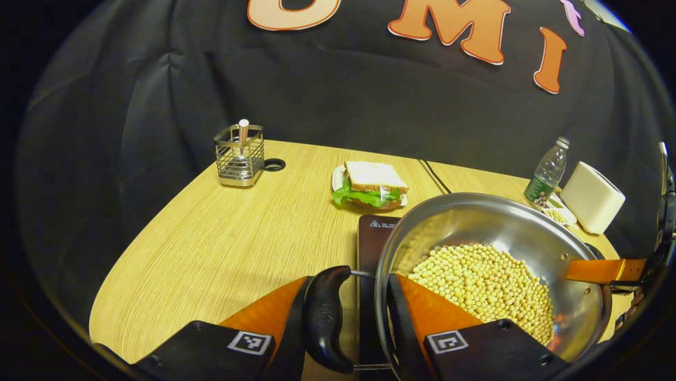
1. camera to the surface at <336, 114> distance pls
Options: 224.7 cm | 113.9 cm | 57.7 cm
57.7 cm
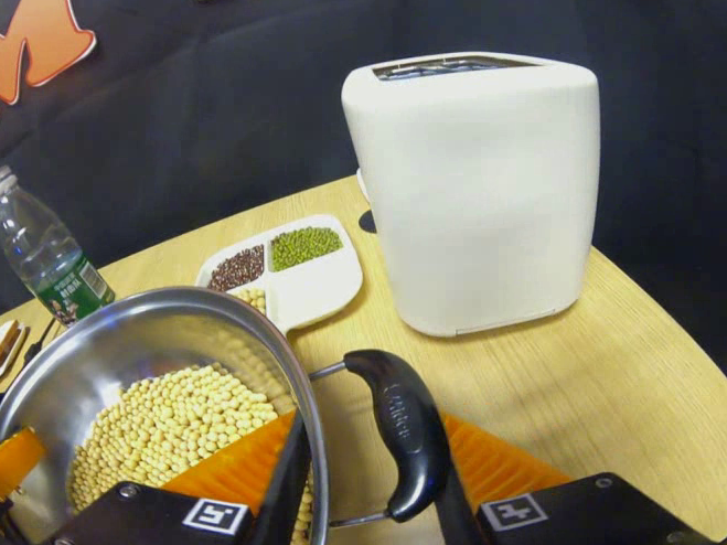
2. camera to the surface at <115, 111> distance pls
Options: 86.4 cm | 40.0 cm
40.0 cm
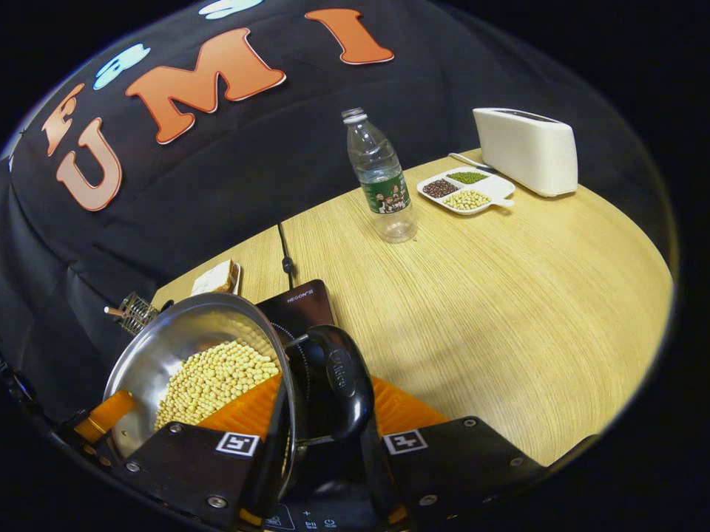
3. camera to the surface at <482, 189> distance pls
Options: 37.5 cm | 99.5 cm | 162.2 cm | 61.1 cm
37.5 cm
